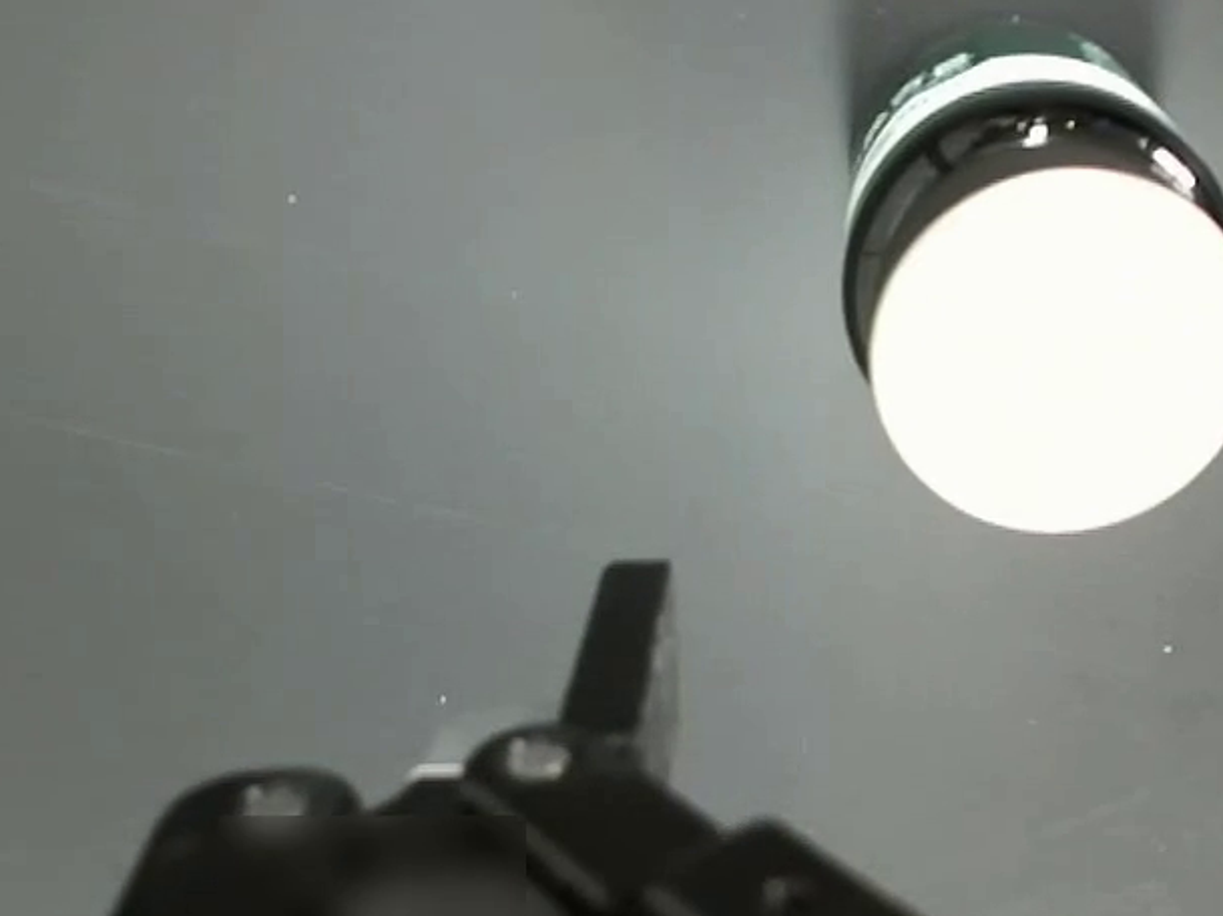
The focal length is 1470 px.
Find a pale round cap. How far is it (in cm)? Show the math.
Position in the image: (1069, 314)
Endpoints: (1001, 184), (1130, 517)
Span in pixels = sqrt((1130 - 1001)^2 + (517 - 184)^2) = 357 px
True span ≈ 4.8 cm
Distance from the camera = focal length * true span / span in pixels = 1470 * 4.8 / 357 = 19.8 cm
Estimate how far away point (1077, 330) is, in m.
0.19
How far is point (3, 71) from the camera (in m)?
0.31
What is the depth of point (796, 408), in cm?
33.7
